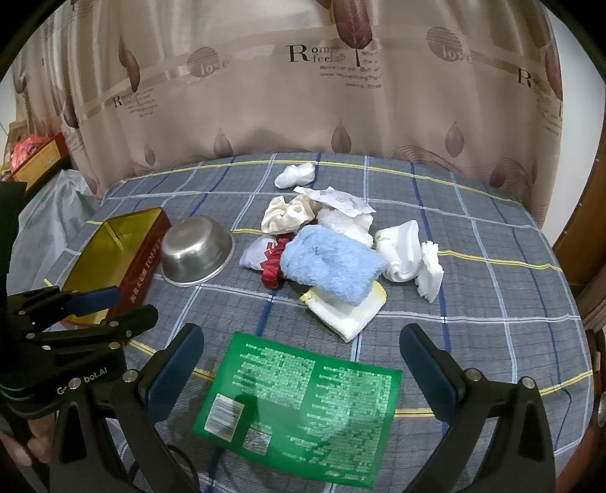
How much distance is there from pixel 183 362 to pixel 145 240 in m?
0.283

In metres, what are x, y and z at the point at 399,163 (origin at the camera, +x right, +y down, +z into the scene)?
(0.211, -0.204, 0.447)

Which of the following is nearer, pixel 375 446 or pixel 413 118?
pixel 375 446

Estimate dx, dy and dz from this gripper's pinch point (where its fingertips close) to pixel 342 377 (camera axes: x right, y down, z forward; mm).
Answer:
(27, 47, 16)

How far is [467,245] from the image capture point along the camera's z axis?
0.999 feet

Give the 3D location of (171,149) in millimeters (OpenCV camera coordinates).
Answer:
(-367, -303, 530)

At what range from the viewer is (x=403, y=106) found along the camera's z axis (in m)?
0.371

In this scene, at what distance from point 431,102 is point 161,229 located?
57.0 centimetres

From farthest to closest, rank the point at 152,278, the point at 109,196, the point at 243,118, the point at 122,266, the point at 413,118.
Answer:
1. the point at 109,196
2. the point at 243,118
3. the point at 413,118
4. the point at 122,266
5. the point at 152,278

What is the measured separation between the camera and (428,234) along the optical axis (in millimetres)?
324

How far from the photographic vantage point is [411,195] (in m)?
0.395

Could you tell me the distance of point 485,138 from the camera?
1.167 feet

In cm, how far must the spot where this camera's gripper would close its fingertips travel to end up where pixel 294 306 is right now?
13.1

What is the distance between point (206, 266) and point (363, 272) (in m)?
0.203

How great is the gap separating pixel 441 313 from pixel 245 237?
0.288 m

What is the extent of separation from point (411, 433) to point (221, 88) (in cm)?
64.8

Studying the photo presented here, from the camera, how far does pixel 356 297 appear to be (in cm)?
19.8

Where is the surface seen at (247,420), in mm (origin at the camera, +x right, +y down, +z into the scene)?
(-36, 109, 125)

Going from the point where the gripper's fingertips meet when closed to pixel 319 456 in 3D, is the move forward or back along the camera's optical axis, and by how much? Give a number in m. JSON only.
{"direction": "back", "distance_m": 0.021}

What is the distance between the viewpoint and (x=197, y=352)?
0.326 feet

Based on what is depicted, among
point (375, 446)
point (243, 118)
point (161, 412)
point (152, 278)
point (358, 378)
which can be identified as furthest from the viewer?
point (243, 118)

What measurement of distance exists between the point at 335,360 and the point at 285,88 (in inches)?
19.09

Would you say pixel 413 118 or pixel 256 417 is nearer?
pixel 256 417

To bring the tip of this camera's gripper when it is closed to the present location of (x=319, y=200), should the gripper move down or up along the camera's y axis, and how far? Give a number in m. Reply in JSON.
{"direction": "up", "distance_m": 0.101}

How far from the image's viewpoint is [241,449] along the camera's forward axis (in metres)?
0.112

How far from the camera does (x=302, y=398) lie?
13.6 cm

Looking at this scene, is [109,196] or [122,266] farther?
[109,196]
